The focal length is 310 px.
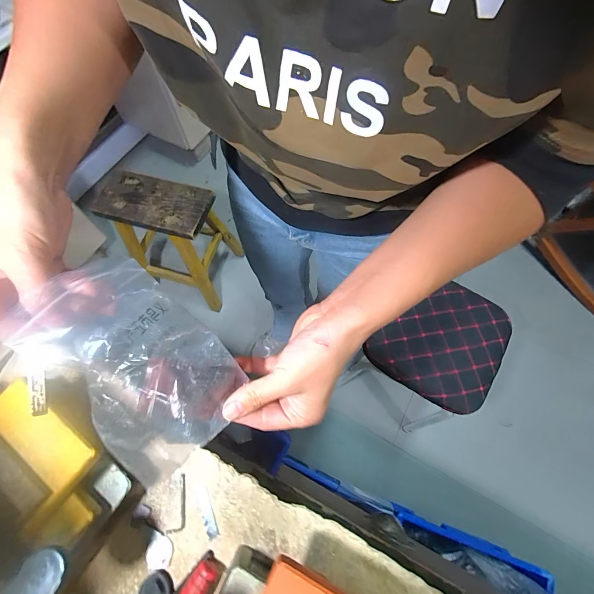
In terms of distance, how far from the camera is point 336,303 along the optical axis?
0.229 meters

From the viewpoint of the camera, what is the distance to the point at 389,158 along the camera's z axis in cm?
20.5

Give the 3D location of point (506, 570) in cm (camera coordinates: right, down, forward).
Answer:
(45.1, 58.8, 66.3)

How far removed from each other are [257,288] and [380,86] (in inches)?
41.88

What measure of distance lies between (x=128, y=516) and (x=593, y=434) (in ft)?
5.255

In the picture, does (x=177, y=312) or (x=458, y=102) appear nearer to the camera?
(x=458, y=102)

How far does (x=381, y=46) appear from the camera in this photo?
15.3cm

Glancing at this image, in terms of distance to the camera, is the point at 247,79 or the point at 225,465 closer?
the point at 247,79

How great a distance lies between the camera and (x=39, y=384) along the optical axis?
19.8 cm

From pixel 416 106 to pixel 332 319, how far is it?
13.7 centimetres

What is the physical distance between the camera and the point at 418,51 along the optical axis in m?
0.148

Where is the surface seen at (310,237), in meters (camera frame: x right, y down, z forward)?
(0.018, -0.079, 0.412)

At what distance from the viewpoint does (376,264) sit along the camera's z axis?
23.6 centimetres

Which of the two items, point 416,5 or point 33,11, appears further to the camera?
point 33,11

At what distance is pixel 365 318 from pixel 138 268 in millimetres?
167

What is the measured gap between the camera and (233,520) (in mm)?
309

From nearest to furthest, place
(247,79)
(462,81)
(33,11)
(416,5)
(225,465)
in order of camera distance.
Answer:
(416,5), (462,81), (247,79), (33,11), (225,465)

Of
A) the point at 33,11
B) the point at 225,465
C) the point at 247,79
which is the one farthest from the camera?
the point at 225,465

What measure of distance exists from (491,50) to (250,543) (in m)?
0.411

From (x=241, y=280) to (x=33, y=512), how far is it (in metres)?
1.007

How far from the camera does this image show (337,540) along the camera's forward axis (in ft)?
0.991

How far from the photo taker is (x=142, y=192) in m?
0.884

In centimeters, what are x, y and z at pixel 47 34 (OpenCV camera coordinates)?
(-16.0, -16.9, 19.8)
